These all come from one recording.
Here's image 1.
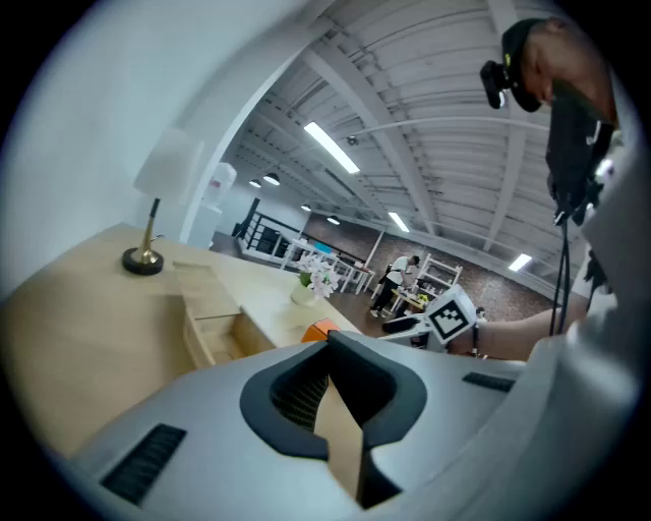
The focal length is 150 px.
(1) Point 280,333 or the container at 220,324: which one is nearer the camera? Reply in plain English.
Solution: When point 280,333 and the container at 220,324 are compared by distance to the camera, the closer is the container at 220,324.
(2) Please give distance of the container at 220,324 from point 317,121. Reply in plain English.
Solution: The real-world distance between the container at 220,324 and point 317,121 is approximately 10.8 feet.
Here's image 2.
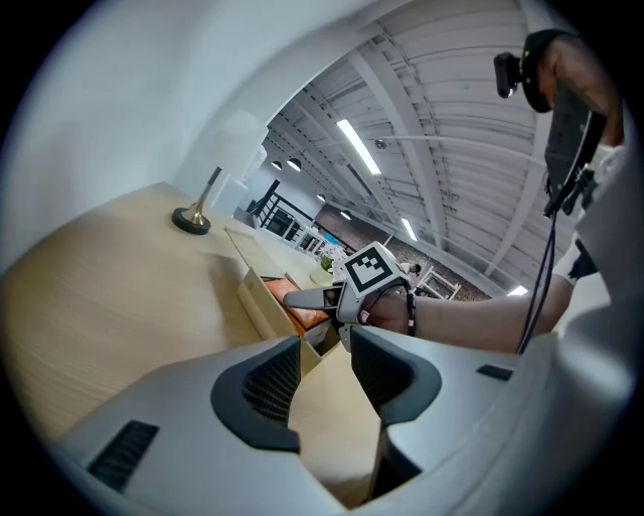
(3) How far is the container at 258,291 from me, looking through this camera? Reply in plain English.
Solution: From the viewpoint of this photo, the container at 258,291 is 0.9 feet away.
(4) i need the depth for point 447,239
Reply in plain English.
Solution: From the lens, point 447,239 is about 11.0 feet away.
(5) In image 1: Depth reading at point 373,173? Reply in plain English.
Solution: Seen from the camera, point 373,173 lies at a depth of 10.3 feet.
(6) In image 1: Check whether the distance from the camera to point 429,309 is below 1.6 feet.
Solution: yes
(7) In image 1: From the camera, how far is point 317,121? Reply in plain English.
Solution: Point 317,121 appears at a camera distance of 7.3 feet.
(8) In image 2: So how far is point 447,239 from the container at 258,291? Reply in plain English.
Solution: The distance from point 447,239 to the container at 258,291 is 15.1 feet.
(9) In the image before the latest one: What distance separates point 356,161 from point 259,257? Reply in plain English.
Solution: In the real scene, point 356,161 and point 259,257 are separated by 10.1 feet, point to point.
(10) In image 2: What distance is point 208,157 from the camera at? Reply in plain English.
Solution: Point 208,157 is at a depth of 1.0 feet.
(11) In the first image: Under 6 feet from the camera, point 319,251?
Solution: no
